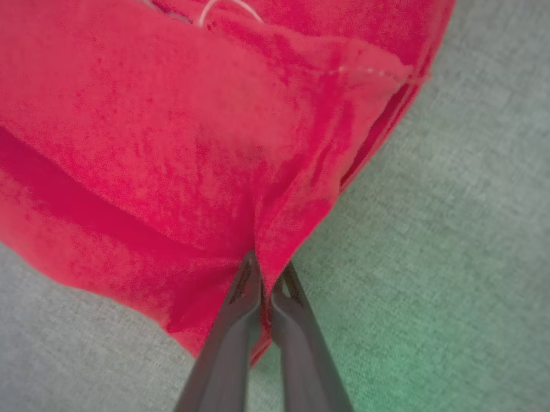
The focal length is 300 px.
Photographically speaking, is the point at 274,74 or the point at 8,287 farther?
the point at 8,287

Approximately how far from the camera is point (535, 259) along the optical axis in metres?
0.091

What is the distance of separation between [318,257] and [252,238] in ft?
0.072

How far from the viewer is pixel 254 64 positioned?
8.2 centimetres

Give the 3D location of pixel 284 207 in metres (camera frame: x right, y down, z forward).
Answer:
(0.003, 0.000, 0.082)

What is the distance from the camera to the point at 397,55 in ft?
0.260

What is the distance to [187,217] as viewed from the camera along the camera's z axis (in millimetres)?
89

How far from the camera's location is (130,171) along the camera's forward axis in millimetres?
90

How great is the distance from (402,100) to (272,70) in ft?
0.123

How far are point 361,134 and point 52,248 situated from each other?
10.1 centimetres

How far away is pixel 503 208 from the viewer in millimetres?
89

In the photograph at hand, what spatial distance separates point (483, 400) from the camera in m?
0.095

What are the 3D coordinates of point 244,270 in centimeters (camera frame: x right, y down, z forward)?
(-0.9, 1.8, 8.3)

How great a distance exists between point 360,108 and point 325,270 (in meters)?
0.049

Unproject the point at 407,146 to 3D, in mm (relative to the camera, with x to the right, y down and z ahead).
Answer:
(39, -18, 89)

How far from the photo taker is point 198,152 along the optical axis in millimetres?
87

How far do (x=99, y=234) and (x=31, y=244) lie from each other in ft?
0.083

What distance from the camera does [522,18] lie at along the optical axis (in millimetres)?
86

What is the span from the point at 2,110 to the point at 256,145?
0.089 meters

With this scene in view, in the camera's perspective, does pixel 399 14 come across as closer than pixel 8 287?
Yes
